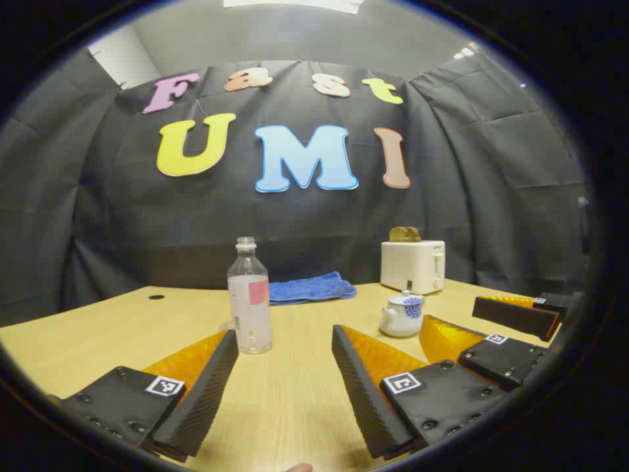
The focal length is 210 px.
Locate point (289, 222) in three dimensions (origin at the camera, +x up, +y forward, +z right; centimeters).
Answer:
(5.3, 71.5, -8.4)

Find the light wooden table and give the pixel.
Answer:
(75, 334)

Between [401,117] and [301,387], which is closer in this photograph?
[301,387]

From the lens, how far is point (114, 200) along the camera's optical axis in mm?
595

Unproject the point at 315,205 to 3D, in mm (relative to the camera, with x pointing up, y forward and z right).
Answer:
(122, 734, 5)

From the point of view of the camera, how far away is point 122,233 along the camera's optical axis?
603 millimetres

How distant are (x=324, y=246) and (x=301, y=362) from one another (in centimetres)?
51.3

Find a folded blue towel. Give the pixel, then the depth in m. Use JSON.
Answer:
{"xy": [311, 288], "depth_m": 0.613}

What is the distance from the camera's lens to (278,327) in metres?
0.38

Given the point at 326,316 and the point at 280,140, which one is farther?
the point at 280,140

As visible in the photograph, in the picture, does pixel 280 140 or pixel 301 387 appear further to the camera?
pixel 280 140

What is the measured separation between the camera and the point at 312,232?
728 mm

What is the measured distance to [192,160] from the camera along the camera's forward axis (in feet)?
2.21

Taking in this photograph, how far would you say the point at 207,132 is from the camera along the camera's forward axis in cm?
69.1

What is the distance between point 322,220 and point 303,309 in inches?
14.21

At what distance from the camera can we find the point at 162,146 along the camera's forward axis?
65.2cm

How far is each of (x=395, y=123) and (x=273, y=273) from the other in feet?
3.09

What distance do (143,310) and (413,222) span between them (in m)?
0.99

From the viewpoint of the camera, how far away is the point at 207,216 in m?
0.68
